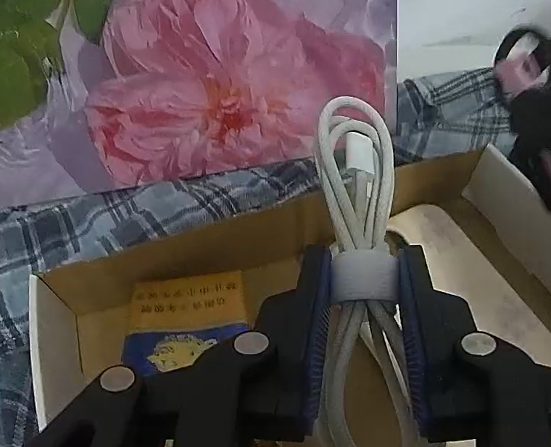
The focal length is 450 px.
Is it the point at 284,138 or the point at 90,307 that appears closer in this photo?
the point at 90,307

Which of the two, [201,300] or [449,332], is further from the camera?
[201,300]

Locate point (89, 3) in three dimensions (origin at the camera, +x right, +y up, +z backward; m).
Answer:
(-0.105, 0.109, -0.202)

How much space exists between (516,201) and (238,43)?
17.3 centimetres

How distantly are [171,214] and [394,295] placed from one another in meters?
0.156

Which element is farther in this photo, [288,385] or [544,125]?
[544,125]

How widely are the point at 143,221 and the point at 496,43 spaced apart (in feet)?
1.274

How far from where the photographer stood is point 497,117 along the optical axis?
24.6cm

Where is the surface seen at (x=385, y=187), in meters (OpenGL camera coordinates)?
(0.033, 0.011, -0.131)

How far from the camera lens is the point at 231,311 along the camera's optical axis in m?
0.180

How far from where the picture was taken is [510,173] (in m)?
0.206

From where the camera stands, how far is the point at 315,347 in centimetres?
8.8

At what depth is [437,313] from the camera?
9.1cm

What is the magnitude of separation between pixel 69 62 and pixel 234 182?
11.8cm

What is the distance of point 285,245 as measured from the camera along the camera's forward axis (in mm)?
219

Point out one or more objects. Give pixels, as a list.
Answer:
- hair ties [531,60]
- coiled white cable [357,161]

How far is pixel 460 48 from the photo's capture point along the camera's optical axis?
376 mm

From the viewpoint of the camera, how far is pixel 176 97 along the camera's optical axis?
0.787 feet
